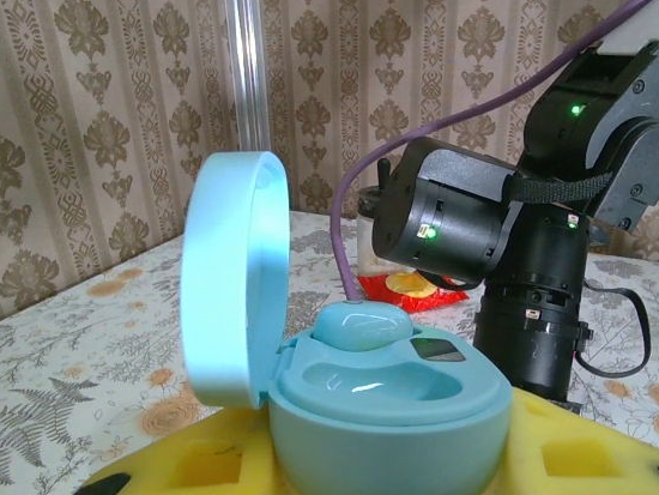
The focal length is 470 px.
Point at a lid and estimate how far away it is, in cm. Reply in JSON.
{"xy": [234, 275], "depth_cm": 5.5}
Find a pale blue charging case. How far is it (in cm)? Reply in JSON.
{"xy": [388, 410], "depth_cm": 6.0}
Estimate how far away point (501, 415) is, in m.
0.07
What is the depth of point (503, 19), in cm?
66.0
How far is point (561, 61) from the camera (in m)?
0.28
